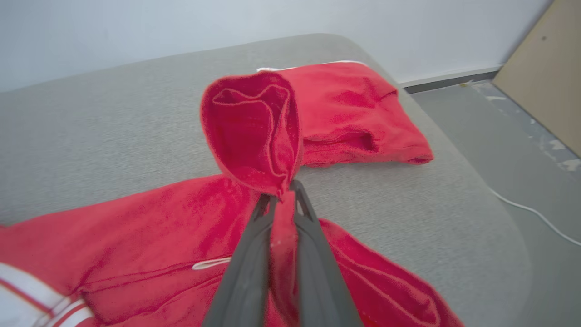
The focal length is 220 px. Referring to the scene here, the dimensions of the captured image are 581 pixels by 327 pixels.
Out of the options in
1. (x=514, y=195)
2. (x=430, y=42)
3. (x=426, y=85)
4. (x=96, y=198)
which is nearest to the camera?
(x=96, y=198)

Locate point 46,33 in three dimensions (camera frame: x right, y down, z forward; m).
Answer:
(-0.478, -0.286, 0.402)

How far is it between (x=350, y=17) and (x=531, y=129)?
0.766m

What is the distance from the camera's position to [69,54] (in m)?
0.441

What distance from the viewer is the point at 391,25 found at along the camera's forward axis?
0.599 metres

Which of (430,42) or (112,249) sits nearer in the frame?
(112,249)

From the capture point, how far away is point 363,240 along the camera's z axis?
20.6 cm

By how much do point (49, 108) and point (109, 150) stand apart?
14.1 cm

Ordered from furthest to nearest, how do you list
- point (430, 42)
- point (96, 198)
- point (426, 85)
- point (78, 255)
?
point (426, 85), point (430, 42), point (96, 198), point (78, 255)

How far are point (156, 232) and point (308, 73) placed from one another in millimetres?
231

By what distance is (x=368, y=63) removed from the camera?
1.218 feet

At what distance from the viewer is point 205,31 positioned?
1.606ft

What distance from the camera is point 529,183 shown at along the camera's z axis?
62.5 centimetres

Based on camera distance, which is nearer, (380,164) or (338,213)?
(338,213)

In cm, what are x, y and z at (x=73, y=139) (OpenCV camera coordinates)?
(-25.1, -4.7, 24.8)

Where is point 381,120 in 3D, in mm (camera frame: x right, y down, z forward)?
(91, -60, 222)

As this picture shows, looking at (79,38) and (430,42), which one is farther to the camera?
(430,42)

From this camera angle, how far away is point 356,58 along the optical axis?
0.375 m

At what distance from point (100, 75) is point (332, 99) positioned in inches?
13.83

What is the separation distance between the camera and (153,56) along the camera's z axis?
496 mm

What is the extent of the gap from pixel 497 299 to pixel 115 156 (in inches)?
16.16

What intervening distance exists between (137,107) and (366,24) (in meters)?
0.592

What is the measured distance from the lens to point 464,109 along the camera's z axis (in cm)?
80.4
